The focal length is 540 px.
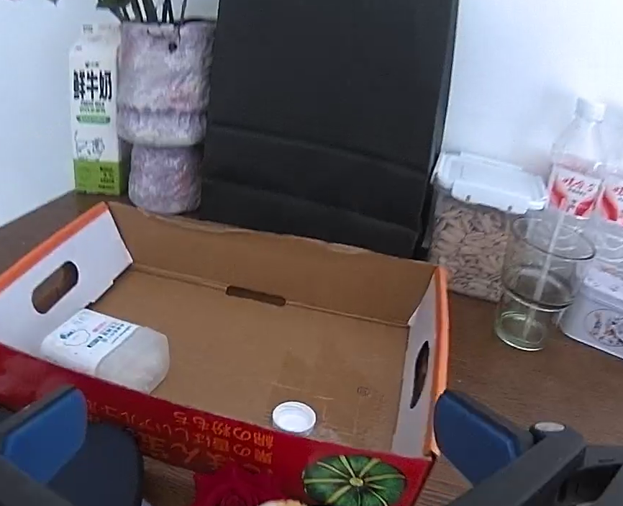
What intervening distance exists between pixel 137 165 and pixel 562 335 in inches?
21.25

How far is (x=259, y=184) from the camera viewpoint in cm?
59.3

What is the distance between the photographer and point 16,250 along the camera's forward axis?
54.3 centimetres

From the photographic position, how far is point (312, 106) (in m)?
0.540

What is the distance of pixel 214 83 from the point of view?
566 millimetres

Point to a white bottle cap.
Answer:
[294, 417]

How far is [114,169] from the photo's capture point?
68.5 cm

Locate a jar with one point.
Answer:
[473,214]

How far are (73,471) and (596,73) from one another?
614 mm

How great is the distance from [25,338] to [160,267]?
0.176 metres

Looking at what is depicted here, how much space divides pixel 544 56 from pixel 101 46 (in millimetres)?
539

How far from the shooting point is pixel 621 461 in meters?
0.078

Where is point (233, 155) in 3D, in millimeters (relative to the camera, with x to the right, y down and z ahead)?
(-87, -109, 591)

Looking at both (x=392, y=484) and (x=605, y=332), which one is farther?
(x=605, y=332)

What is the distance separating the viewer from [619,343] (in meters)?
0.481

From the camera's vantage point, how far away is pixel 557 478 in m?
0.074

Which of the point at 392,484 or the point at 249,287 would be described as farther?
the point at 249,287

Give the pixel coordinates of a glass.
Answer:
(537, 286)

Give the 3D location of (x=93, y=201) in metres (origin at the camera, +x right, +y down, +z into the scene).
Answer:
(-0.294, -0.072, 0.680)

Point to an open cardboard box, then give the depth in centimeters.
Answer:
(433,322), 40.2 centimeters

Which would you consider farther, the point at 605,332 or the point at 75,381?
the point at 605,332
